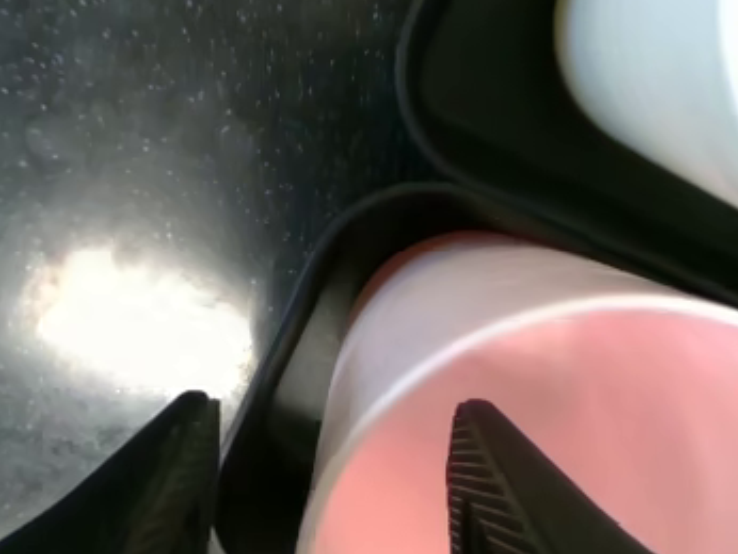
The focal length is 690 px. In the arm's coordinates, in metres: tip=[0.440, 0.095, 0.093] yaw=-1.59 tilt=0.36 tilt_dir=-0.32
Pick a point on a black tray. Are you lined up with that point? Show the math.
Black tray: pixel (412, 214)
Where the gripper would land: (289, 348)
Gap right in the picture ≈ 0.027 m
Gap up in the picture ≈ 0.032 m
Picture right, in the arm's axes = (cos(yaw), sin(yaw)) = (cos(-1.59), sin(-1.59)) = (-0.019, -1.000)
Picture up, in the arm's axes = (-sin(yaw), cos(yaw)) = (1.000, -0.019)
Move = gap right · picture right + gap up · picture up = 0.027 · (-0.019, -1.000) + 0.032 · (1.000, -0.019) = (0.031, -0.028) m
New position = tip + move = (0.440, 0.095) + (0.031, -0.028) = (0.471, 0.067) m
Distance to move = √(0.031² + (-0.028)²) = 0.042 m
Lined up (within 0.02 m)? 0.042 ≥ 0.02, so no
